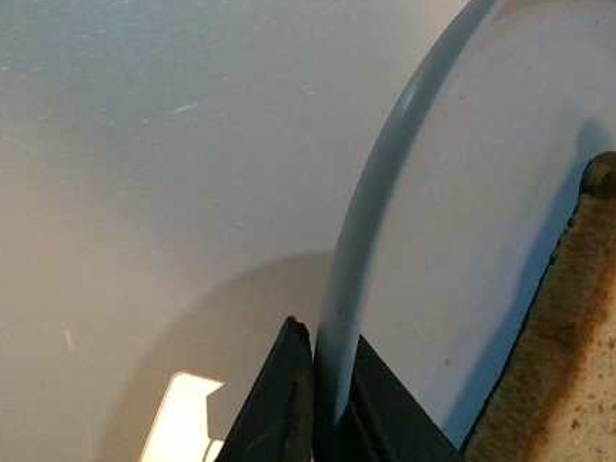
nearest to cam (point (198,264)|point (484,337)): point (484,337)
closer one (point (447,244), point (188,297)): point (447,244)
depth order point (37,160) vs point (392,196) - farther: point (37,160)
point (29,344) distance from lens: 24.6 centimeters
